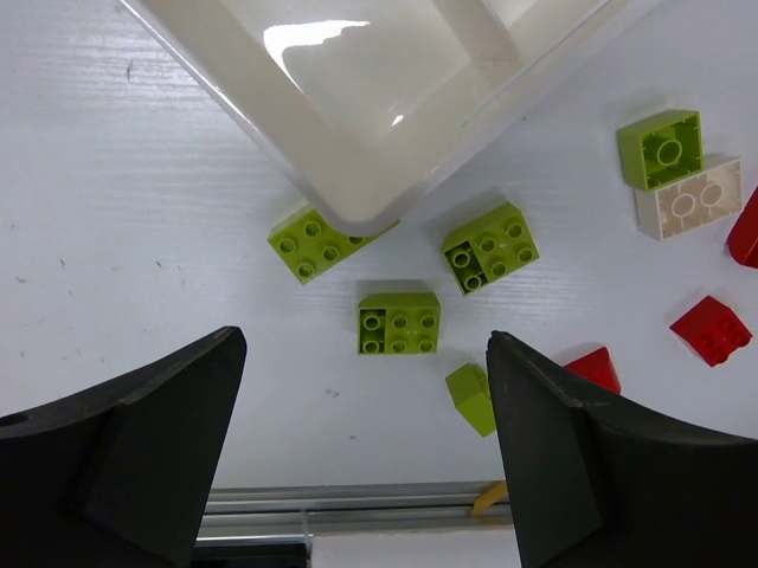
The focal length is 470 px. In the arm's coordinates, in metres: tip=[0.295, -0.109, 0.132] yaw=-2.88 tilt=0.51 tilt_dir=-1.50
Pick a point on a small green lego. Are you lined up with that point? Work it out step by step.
Small green lego: at (659, 147)
Spot straight below the gripper: (347, 248)
Gap right in the image ~ 0.159 m
Gap up in the image ~ 0.052 m
Image right, in the arm's axes = (cos(yaw), sin(yaw)) = (cos(-2.88), sin(-2.88)) = (-0.966, -0.259)
Image up, in the arm's axes = (-sin(yaw), cos(yaw)) = (0.259, -0.966)
Move = gap right * image right + gap up * image up = 0.159 * (-0.966, -0.259) + 0.052 * (0.259, -0.966) = (-0.140, -0.091) m
New position = tip + move = (0.295, -0.109) + (-0.140, -0.091) = (0.155, -0.200) m
Length of the move = sqrt((-0.140)**2 + (-0.091)**2) = 0.167 m
Lined up (within 0.02 m)? 0.167 >= 0.02, so no
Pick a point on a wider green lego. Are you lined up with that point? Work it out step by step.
Wider green lego: at (490, 247)
Spot straight below the gripper: (347, 248)
Gap right in the image ~ 0.076 m
Gap up in the image ~ -0.001 m
Image right, in the arm's axes = (cos(yaw), sin(yaw)) = (cos(-2.88), sin(-2.88)) = (-0.966, -0.259)
Image up, in the arm's axes = (-sin(yaw), cos(yaw)) = (0.259, -0.966)
Move = gap right * image right + gap up * image up = 0.076 * (-0.966, -0.259) + (-0.001) * (0.259, -0.966) = (-0.074, -0.019) m
New position = tip + move = (0.295, -0.109) + (-0.074, -0.019) = (0.221, -0.128) m
Length of the move = sqrt((-0.074)**2 + (-0.019)**2) = 0.076 m
Lined up (within 0.02 m)? 0.076 >= 0.02, so no
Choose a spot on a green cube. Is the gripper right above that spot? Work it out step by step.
Green cube: at (467, 383)
Spot straight below the gripper: (347, 248)
Gap right in the image ~ 0.072 m
Gap up in the image ~ -0.091 m
Image right, in the arm's axes = (cos(yaw), sin(yaw)) = (cos(-2.88), sin(-2.88)) = (-0.966, -0.259)
Image up, in the arm's axes = (-sin(yaw), cos(yaw)) = (0.259, -0.966)
Move = gap right * image right + gap up * image up = 0.072 * (-0.966, -0.259) + (-0.091) * (0.259, -0.966) = (-0.093, 0.069) m
New position = tip + move = (0.295, -0.109) + (-0.093, 0.069) = (0.202, -0.040) m
Length of the move = sqrt((-0.093)**2 + 0.069**2) = 0.116 m
Lined up (within 0.02 m)? 0.116 >= 0.02, so no
